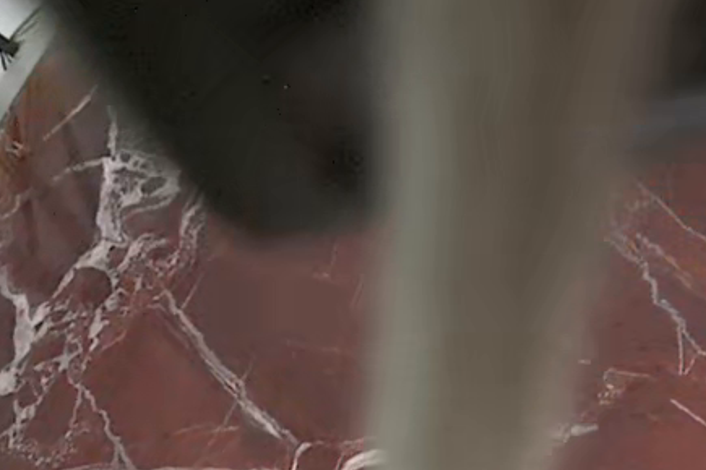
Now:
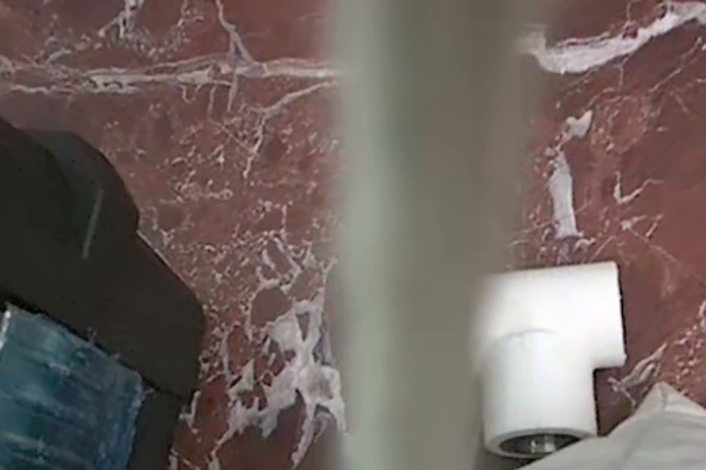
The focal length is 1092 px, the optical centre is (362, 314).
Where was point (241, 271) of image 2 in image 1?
out of view
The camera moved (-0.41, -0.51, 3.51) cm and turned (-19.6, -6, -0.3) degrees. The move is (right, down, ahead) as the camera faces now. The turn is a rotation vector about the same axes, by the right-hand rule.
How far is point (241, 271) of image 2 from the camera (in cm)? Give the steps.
Same point in image 1: out of view, so can't triangulate
Estimated depth ≈ 44.8 cm
